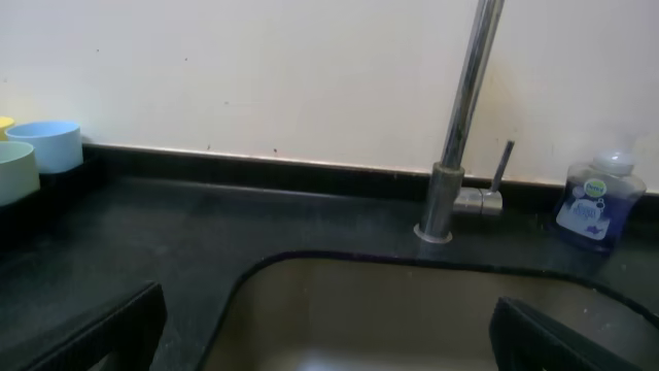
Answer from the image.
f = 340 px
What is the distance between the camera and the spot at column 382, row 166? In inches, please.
19.5 inches.
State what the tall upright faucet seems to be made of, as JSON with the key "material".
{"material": "metal"}
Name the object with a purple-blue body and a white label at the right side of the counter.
a soap bottle
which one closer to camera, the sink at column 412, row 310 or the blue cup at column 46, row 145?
The sink.
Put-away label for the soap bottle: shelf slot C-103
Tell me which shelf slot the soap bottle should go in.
C-103
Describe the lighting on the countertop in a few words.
dim and shadowy
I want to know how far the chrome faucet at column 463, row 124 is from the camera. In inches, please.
14.6 inches.
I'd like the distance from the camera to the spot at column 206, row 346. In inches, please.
10.5 inches.
